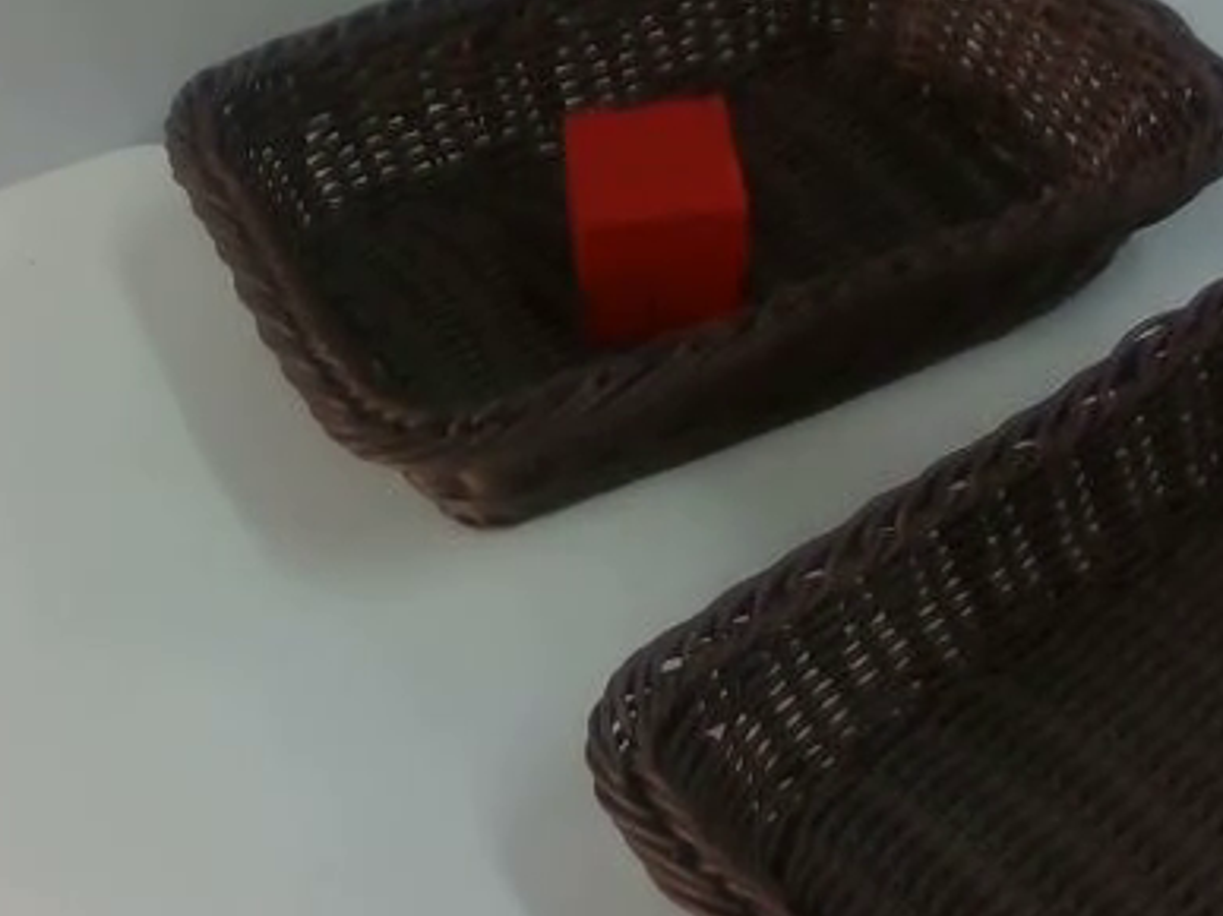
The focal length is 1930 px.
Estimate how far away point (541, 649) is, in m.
0.546
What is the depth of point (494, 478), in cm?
54.3
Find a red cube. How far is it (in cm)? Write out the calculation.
Location: (649, 172)
Endpoints: (574, 230), (743, 209)
Size in pixels = sqrt((743 - 574)^2 + (230 - 209)^2) = 170 px
True size ≈ 4.9 cm
Depth = focal length * true size / size in pixels = 1930 * 4.9 / 170 = 55.6 cm
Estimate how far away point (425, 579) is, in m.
0.566
